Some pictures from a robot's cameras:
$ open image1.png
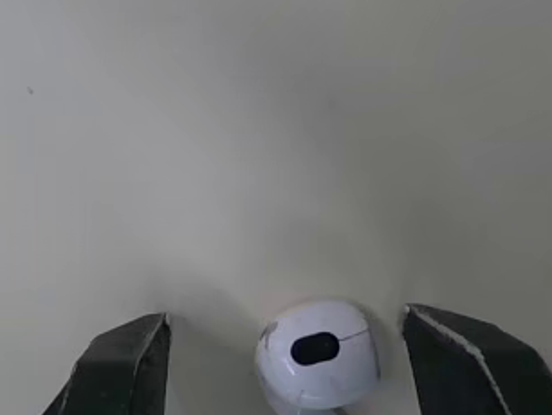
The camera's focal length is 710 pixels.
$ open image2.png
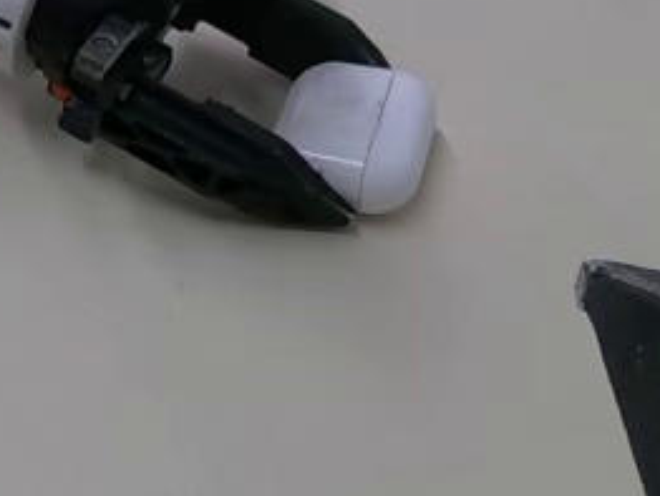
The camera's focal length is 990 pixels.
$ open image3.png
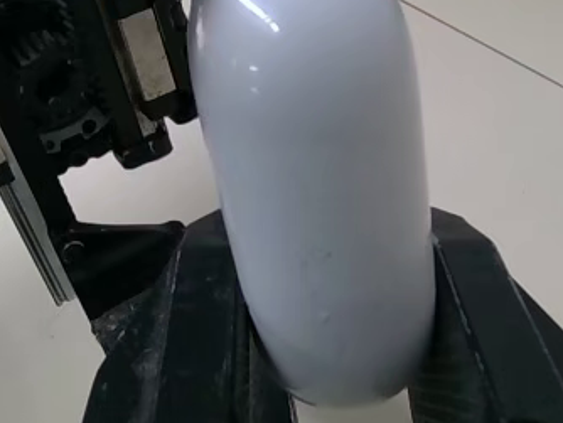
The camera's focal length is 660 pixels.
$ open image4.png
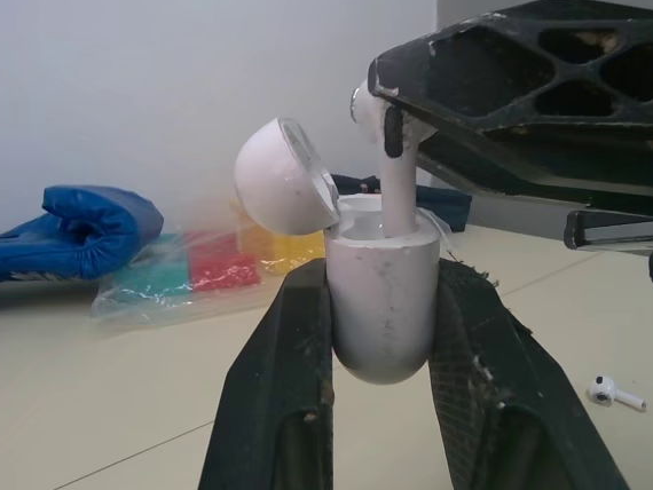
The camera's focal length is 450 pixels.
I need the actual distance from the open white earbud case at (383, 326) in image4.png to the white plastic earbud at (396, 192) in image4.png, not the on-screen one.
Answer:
23mm
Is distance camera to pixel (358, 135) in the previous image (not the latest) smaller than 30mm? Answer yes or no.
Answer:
No
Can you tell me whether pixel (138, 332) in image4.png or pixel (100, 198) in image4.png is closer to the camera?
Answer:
Pixel (138, 332) in image4.png
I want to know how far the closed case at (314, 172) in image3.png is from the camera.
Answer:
62mm
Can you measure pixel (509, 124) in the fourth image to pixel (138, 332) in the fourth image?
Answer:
350mm
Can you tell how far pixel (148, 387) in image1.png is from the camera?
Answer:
80mm
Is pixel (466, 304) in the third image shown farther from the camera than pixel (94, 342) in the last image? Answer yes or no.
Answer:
No
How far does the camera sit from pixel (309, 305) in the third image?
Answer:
67mm
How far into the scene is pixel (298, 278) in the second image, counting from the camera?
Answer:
285mm
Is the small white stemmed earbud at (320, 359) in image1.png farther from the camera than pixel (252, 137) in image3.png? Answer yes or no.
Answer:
Yes
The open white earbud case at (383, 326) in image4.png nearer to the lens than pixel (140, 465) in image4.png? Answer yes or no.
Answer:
Yes
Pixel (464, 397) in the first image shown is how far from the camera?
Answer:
79mm
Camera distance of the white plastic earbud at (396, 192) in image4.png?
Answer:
72mm
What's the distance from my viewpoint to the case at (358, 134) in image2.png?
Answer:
300mm
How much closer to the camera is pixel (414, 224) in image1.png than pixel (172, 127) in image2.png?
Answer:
175mm
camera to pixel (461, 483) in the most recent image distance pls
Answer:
67mm
